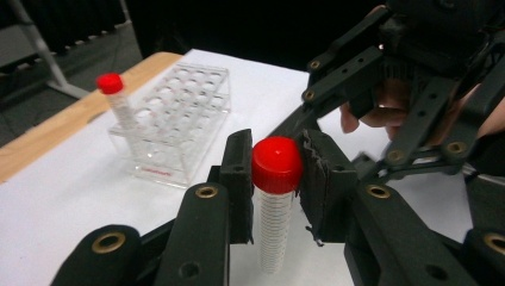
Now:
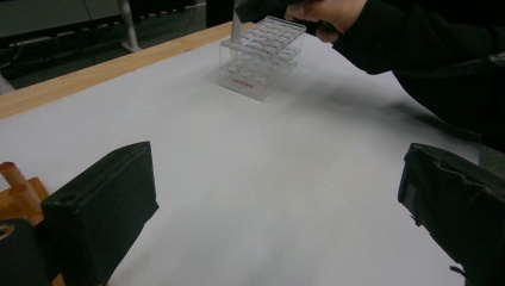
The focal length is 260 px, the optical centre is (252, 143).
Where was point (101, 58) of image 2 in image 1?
[27, 107]
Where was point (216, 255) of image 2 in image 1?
out of view
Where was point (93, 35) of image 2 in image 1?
[12, 79]
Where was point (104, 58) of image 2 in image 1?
[29, 106]
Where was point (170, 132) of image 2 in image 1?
out of view
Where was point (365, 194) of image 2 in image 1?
out of view
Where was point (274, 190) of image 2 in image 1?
out of view
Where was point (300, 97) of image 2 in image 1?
hidden
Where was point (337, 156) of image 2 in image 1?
[297, 265]
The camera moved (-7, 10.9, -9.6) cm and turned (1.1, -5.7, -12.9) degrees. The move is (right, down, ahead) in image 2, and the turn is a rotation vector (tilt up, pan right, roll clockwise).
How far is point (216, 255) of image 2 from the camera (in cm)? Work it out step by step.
Same point in image 1: out of view, so can't triangulate
Depth by eye ≈ 22.4 cm
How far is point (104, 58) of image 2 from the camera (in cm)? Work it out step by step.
Same point in image 1: (29, 106)
Lens distortion: small
Without the rotation = (29, 106) rotated by (-1.1, 5.7, 12.9) degrees = (83, 71)
Parallax in x = 83 - 104 = -21 px
Pixels from centre = 83 - 252 = -169 px
Depth = (focal length * move right - pixels from centre * move ahead) / parallax = (260 * (-7) - (-169) * (-9.6)) / (-21) = (-1820 - 1622.4) / (-21) = -3442.4 / (-21) = 163.9 cm
